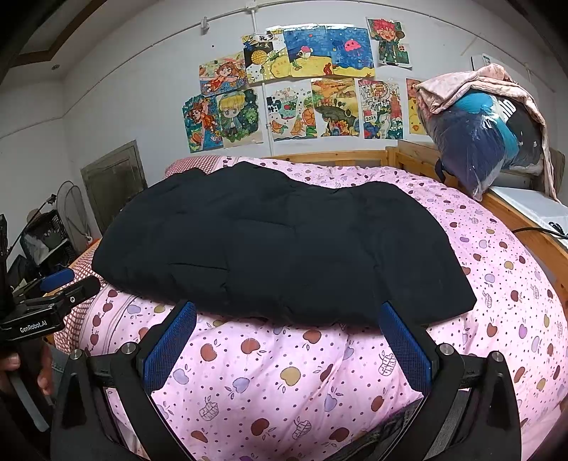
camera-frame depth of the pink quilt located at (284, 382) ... 16.8 cm
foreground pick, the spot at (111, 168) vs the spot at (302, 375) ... the spot at (302, 375)
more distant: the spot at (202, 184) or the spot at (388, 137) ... the spot at (388, 137)
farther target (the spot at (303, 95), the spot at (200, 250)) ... the spot at (303, 95)
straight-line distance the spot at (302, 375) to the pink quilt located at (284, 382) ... 1.8 cm
